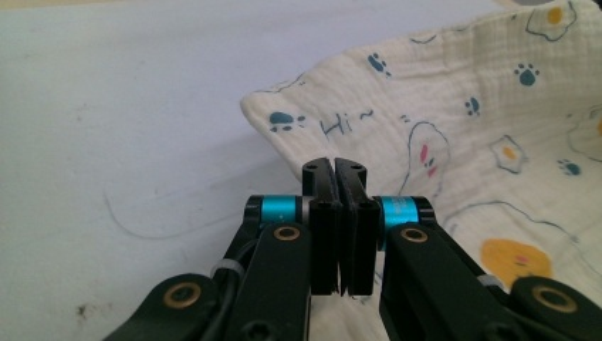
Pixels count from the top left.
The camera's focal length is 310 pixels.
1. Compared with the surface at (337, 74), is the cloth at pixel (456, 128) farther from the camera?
Yes.
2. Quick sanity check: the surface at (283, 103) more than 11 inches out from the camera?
No.
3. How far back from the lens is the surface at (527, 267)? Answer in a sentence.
Measured from the camera, the surface at (527, 267) is 0.164 metres away.
